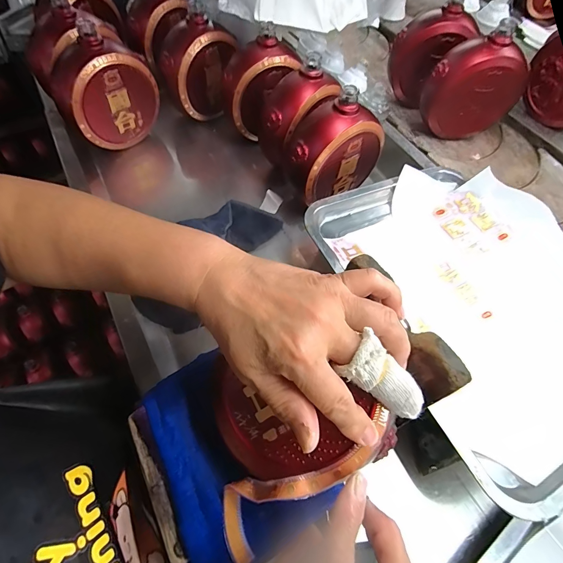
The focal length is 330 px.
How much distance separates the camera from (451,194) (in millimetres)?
452

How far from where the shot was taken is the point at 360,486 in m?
0.198

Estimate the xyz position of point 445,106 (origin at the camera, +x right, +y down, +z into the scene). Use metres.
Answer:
(0.246, -0.263, 0.499)

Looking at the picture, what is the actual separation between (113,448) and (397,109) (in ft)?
2.110

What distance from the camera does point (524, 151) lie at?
1.786 ft

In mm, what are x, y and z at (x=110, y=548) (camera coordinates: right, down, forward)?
(-113, 176, 220)

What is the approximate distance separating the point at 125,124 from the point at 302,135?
0.912 ft

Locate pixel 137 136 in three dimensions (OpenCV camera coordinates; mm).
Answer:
(-229, -230, 530)

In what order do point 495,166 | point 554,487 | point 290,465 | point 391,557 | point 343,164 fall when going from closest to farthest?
point 391,557, point 290,465, point 554,487, point 343,164, point 495,166

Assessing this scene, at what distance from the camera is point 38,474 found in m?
0.204

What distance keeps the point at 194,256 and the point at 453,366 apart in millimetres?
191

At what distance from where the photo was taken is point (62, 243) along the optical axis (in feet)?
0.759

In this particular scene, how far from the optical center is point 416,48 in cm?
52.1

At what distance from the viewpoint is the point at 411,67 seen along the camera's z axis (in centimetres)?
54.1

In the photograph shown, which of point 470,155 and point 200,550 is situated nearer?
point 200,550

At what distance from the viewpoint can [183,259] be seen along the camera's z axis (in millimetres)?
216

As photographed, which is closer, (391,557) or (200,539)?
(391,557)

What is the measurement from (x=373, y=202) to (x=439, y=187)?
105mm

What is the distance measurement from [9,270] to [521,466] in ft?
1.425

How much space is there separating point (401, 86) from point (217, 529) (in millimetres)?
653

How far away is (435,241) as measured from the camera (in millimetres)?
412

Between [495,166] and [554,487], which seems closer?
[554,487]

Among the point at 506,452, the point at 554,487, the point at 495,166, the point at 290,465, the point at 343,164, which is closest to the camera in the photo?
the point at 290,465
